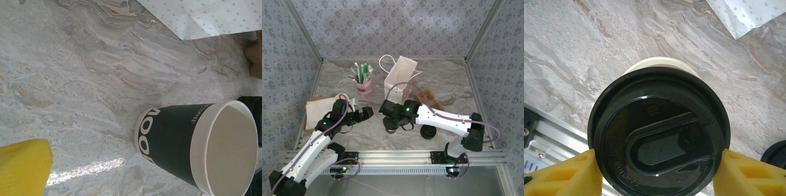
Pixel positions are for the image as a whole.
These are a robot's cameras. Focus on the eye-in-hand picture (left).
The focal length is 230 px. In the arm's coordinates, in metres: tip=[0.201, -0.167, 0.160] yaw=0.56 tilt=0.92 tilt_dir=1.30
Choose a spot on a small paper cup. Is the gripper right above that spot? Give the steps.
Small paper cup: pixel (174, 148)
Where the gripper would land: (47, 120)
Gap right in the picture ≈ 0.083 m
Gap up in the picture ≈ -0.024 m
Picture right, in the arm's axes = (cos(yaw), sin(yaw)) = (cos(0.56), sin(0.56)) = (0.847, 0.531)
Picture up, in the arm's axes = (-sin(yaw), cos(yaw)) = (-0.531, 0.847)
Move = gap right × picture right + gap up × picture up = 0.083 × (0.847, 0.531) + (-0.024) × (-0.531, 0.847) = (0.083, 0.024) m
Goal = tip + move = (0.201, -0.167) + (0.083, 0.024) = (0.284, -0.143) m
Length of the move = √(0.083² + 0.024²) = 0.086 m
Lined up (within 0.02 m)? 0.086 ≥ 0.02, so no
